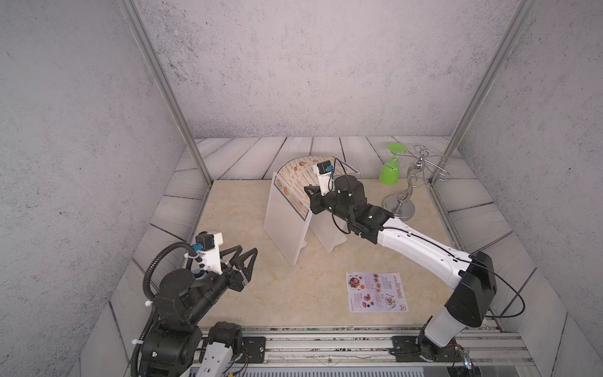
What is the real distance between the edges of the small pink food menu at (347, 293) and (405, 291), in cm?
21.3
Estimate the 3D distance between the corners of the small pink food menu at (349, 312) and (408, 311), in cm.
20.8
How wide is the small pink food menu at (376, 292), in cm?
14.3
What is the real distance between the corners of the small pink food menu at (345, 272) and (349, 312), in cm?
13.8
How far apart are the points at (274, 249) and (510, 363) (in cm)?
85.0
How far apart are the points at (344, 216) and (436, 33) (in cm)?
69.5
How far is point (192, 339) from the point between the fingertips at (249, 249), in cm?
22.9
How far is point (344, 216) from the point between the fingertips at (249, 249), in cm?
26.1
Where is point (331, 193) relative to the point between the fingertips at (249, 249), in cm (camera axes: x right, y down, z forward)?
21.7, -14.5, 5.1
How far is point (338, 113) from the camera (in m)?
0.999
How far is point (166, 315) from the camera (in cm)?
42.4
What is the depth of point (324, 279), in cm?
90.5
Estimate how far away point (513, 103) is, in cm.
78.5
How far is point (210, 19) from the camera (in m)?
0.750
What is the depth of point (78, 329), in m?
0.562
